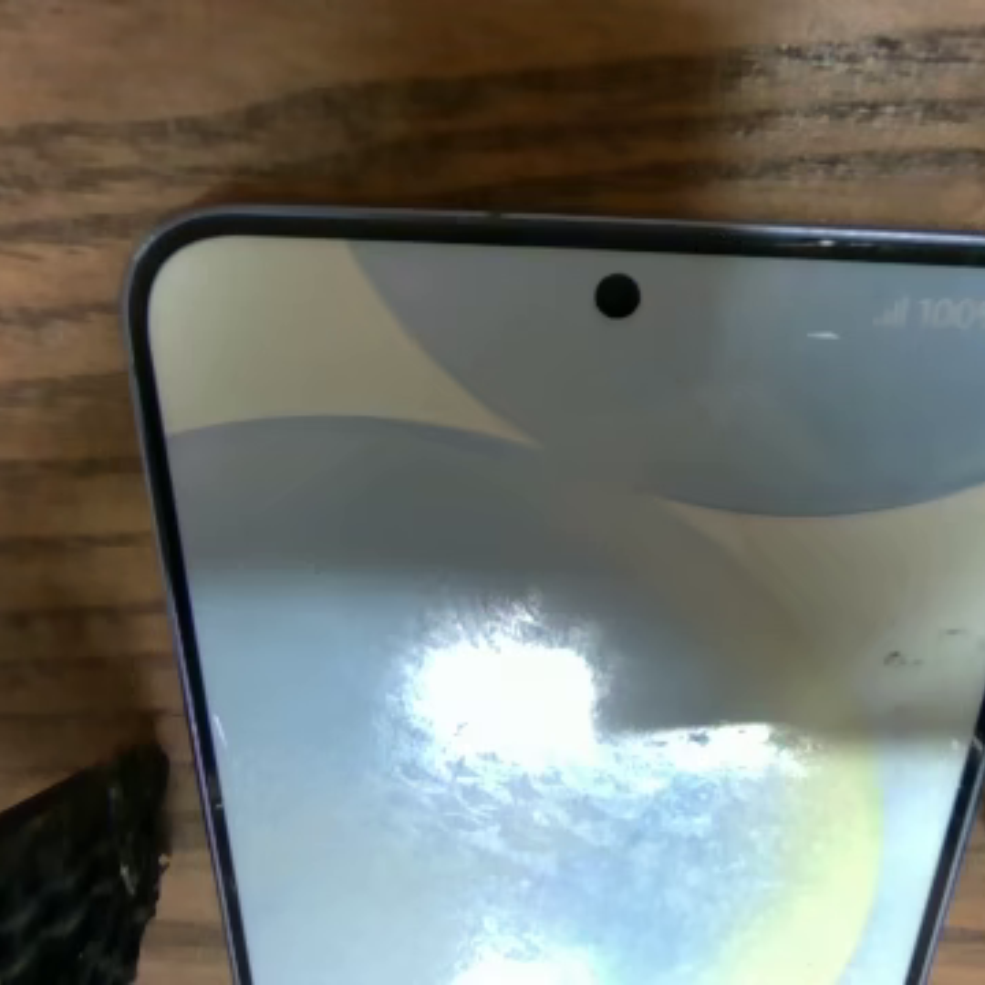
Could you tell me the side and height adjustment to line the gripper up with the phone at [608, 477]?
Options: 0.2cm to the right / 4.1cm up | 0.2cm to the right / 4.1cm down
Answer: 0.2cm to the right / 4.1cm up
